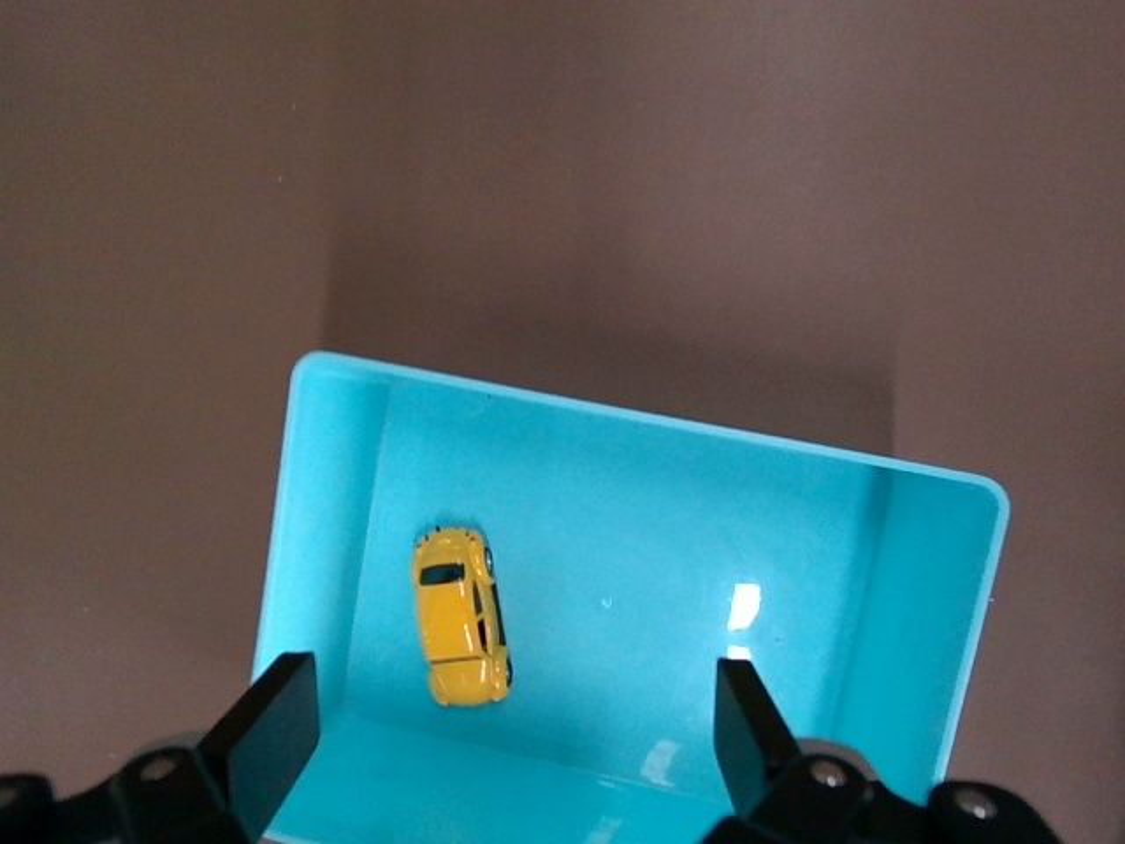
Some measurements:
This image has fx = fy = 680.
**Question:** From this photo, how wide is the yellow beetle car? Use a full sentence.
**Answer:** A gripper closing on the yellow beetle car needs an opening of about 46 millimetres.

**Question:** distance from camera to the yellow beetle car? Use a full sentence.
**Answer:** Measured from the camera, the yellow beetle car is 379 millimetres away.

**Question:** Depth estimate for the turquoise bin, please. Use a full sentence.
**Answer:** From the viewpoint of this photo, the turquoise bin is 401 millimetres away.

